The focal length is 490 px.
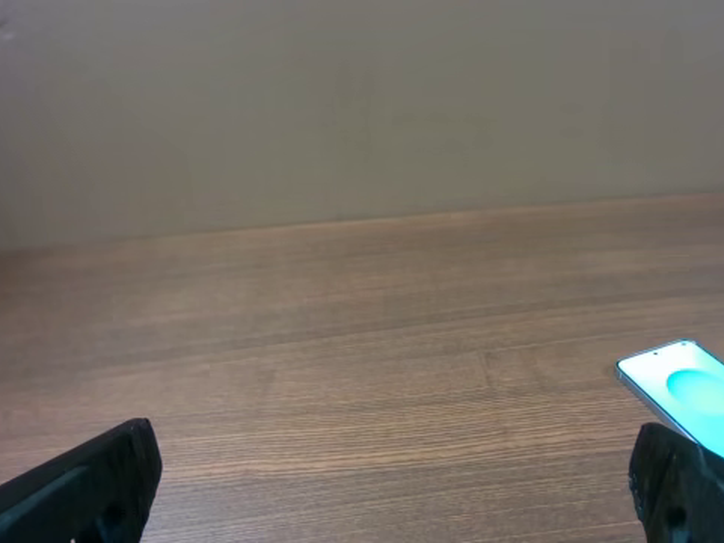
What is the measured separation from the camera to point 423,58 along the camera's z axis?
520 mm

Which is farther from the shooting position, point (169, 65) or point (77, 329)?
point (169, 65)

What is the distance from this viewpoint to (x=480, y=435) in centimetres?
30.0

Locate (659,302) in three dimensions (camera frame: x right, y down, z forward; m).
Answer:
(0.255, 0.026, 0.396)

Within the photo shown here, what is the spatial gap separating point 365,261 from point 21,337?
0.318 meters

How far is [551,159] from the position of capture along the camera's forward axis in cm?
57.1

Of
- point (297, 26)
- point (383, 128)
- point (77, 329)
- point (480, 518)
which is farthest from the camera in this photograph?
point (383, 128)

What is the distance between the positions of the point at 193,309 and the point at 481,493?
1.017 feet

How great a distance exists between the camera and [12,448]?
0.340 metres

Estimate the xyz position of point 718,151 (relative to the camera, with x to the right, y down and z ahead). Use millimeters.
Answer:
(439, -148, 562)

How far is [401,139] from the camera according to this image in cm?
56.3

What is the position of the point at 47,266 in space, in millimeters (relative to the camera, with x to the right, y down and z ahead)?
(-355, -6, 583)

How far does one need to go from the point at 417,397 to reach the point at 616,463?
0.423 ft

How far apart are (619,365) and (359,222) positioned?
35.3 cm

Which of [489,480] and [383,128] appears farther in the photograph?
[383,128]

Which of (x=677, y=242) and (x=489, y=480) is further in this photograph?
(x=677, y=242)

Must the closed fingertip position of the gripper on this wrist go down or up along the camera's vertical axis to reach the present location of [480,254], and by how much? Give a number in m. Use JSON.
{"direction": "up", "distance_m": 0.052}

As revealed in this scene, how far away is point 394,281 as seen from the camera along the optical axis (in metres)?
0.473

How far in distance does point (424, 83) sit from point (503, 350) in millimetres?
317

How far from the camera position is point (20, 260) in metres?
0.603

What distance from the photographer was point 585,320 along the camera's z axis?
38.5 centimetres

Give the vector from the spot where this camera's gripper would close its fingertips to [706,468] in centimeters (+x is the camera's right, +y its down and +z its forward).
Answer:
(4.5, -0.4, -2.5)

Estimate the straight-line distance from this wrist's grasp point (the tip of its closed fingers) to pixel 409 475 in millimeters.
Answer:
206

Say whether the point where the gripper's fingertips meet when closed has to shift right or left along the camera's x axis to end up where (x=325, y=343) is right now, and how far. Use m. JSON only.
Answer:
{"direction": "left", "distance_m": 0.036}

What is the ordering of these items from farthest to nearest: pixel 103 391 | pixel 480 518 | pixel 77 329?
pixel 77 329 > pixel 103 391 > pixel 480 518

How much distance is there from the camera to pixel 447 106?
21.43 inches

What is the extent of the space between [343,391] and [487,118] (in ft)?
1.196
